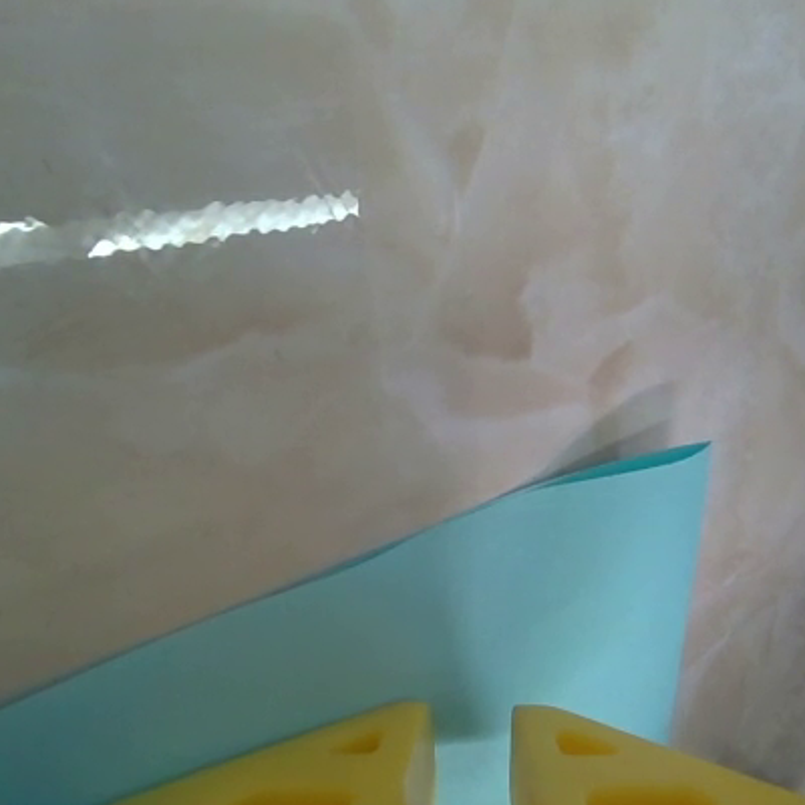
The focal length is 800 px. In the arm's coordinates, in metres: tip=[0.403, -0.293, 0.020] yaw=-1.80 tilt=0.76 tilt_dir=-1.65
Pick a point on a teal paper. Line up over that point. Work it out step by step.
Teal paper: at (548, 594)
Spot straight below the gripper: (453, 729)
Offset right in the image: about 0.015 m
Offset up in the image: about 0.013 m
Image right, in the arm's axes = (cos(yaw), sin(yaw)) = (cos(-1.80), sin(-1.80)) = (-0.227, -0.974)
Image up, in the arm's axes = (-sin(yaw), cos(yaw)) = (0.974, -0.227)
Move = offset right * image right + offset up * image up = 0.015 * (-0.227, -0.974) + 0.013 * (0.974, -0.227) = (0.009, -0.018) m
New position = tip + move = (0.403, -0.293) + (0.009, -0.018) = (0.412, -0.311) m
Length of the move = sqrt(0.009^2 + (-0.018)^2) = 0.02012 m
Already lined up (within 0.02 m)? 0.02012 >= 0.02, so no
